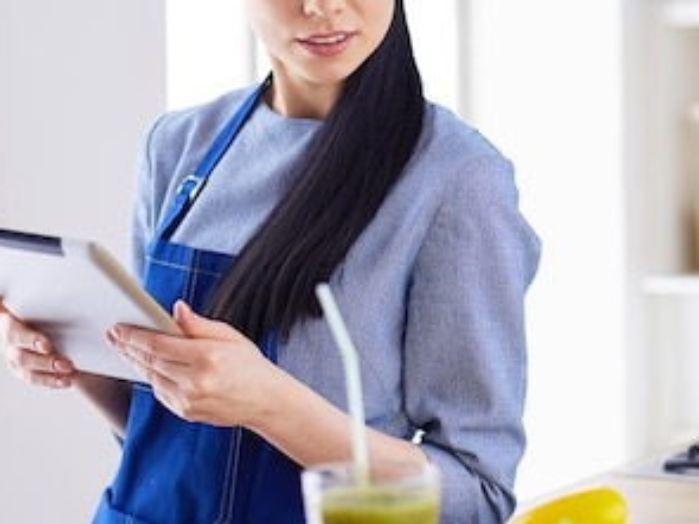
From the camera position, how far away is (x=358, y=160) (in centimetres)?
218

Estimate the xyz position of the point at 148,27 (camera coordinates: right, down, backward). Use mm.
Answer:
(-314, -365, -3187)

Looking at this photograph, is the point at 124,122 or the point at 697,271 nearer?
the point at 124,122

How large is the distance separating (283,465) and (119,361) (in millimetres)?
214

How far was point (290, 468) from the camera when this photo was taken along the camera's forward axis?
7.01ft

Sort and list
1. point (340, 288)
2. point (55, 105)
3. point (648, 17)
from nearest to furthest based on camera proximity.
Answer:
point (340, 288)
point (55, 105)
point (648, 17)

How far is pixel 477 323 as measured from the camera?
2.11 m

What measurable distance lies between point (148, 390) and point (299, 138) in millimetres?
326

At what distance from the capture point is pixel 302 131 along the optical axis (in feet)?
7.45

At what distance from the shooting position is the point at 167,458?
7.21ft

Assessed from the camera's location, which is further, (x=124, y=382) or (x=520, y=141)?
(x=520, y=141)

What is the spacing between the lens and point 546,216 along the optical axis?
4.59 metres

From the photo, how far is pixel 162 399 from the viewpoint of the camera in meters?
2.02

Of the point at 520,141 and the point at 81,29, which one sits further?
the point at 520,141

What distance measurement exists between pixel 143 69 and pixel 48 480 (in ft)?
2.15

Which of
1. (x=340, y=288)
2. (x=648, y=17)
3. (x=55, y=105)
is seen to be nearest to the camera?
(x=340, y=288)

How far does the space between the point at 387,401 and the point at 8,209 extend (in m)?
0.95

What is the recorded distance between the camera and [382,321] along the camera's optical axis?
2.14 m

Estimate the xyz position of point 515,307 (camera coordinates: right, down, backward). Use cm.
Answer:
(18, 5, -214)

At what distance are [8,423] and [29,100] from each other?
466mm

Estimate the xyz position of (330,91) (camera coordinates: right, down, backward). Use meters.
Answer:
(-0.02, -0.19, -2.27)

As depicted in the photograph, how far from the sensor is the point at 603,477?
2.59m

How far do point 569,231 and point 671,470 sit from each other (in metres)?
1.99
